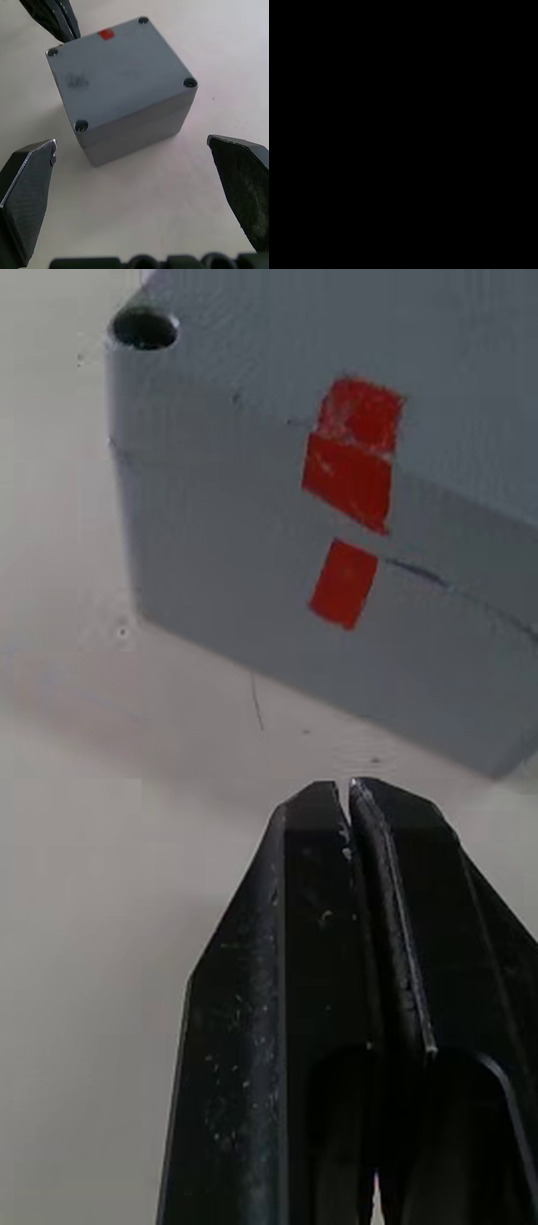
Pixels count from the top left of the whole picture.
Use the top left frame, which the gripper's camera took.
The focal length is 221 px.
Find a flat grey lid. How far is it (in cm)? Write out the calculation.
Pixel: (116, 75)
Edge pixels: (60, 93), (172, 51)
Apparent size = √((172 - 60)² + (93 - 51)²) = 120 px
Physical size ≈ 7.2 cm
Distance = focal length · physical size / apparent size = 221 · 7.2 / 120 = 13.3 cm
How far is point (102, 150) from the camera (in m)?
0.14
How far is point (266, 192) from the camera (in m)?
0.07
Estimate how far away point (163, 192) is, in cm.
14.6
